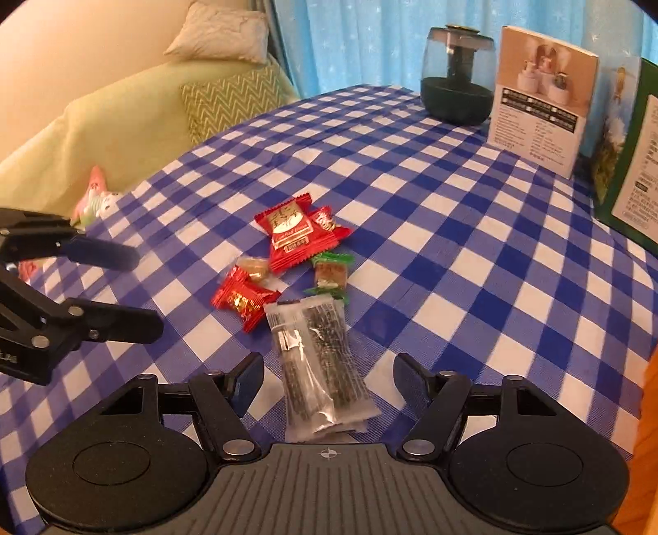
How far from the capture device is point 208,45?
894 millimetres

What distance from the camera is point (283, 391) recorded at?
16.8 cm

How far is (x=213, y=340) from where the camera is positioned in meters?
0.195

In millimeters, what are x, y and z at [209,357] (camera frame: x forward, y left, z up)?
(186, 76, -47)

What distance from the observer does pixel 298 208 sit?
9.11 inches

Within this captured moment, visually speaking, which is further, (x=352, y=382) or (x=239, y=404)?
(x=352, y=382)

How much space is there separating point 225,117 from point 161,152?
1.024ft

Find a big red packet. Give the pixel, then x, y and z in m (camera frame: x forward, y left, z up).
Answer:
[293, 233], at (0.221, 0.025, 0.037)

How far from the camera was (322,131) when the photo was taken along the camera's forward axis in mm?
397

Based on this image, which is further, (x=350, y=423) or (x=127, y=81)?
(x=127, y=81)

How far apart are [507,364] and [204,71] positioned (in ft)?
4.388

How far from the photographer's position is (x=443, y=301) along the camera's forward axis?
0.198 m

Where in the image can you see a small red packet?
(244, 298)

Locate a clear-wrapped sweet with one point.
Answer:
(254, 266)

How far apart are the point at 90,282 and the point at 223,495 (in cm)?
30.2

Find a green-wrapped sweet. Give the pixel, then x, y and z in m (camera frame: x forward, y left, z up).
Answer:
(330, 275), at (0.207, -0.002, 0.006)

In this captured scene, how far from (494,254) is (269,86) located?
115.8 cm

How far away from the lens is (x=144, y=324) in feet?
0.463

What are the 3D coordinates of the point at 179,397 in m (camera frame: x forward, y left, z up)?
(0.082, 0.045, -0.034)

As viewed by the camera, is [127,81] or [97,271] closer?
[97,271]

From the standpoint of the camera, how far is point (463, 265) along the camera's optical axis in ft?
0.709
